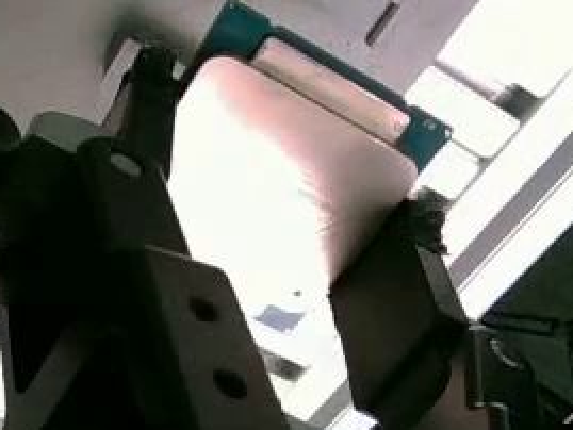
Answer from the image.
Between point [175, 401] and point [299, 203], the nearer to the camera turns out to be point [175, 401].
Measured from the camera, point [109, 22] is 9 in away.
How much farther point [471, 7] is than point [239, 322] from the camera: 6 in.
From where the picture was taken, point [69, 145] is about 4 in away.
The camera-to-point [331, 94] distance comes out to 5 in.
